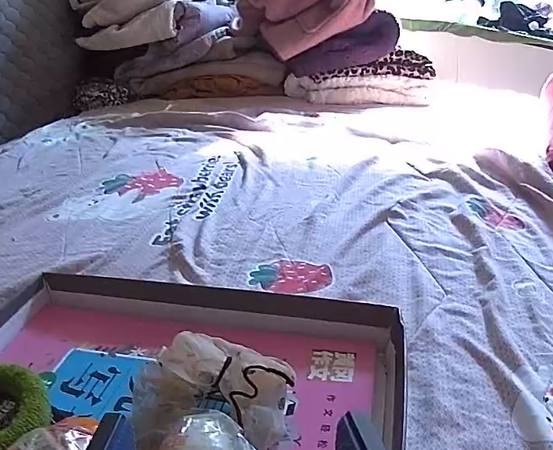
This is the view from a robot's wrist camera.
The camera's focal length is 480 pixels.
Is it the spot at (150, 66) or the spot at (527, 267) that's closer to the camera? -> the spot at (527, 267)
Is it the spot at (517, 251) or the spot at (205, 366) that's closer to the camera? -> the spot at (205, 366)
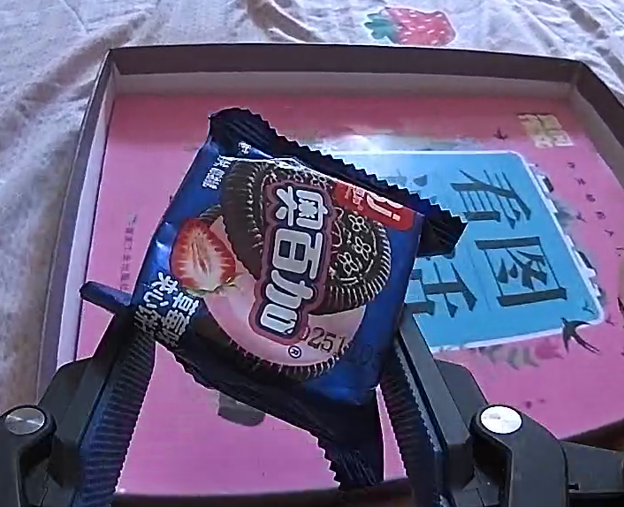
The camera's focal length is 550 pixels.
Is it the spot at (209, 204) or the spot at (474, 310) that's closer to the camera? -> the spot at (209, 204)
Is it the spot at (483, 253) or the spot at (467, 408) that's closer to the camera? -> the spot at (467, 408)
